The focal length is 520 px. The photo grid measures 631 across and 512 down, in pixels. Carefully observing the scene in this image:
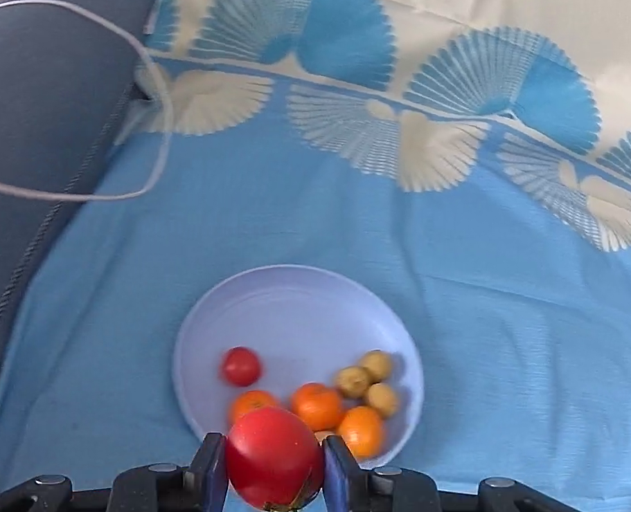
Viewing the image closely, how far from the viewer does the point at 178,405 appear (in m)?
0.36

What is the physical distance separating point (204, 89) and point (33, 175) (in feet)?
0.96

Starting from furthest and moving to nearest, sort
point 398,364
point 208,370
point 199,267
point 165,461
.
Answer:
point 199,267 → point 398,364 → point 208,370 → point 165,461

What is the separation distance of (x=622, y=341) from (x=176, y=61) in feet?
2.00

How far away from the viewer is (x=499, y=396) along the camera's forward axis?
42.0 centimetres

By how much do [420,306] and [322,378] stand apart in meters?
0.13

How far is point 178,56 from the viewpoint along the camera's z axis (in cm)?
58.6

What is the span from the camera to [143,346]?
0.38 metres

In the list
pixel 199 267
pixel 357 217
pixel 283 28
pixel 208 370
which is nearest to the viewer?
pixel 208 370

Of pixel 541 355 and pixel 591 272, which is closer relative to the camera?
pixel 541 355

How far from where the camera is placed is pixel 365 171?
1.830 ft

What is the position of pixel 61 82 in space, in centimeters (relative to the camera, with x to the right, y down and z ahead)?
(-22.3, -16.3, 40.7)

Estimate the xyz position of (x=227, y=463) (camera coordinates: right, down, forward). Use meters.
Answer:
(-0.022, 0.052, 0.122)

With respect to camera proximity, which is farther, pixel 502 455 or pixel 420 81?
pixel 420 81

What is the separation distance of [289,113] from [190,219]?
214mm

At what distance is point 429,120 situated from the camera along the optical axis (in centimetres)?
63.3

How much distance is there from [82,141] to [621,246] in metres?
0.63

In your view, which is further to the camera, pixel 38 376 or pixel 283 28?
pixel 283 28

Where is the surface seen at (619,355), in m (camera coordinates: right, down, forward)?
(0.329, 0.096, 0.478)

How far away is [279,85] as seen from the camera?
0.63 metres

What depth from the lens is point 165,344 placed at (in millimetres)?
389

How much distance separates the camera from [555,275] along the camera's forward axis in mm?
527

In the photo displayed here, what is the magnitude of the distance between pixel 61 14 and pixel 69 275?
0.27 metres
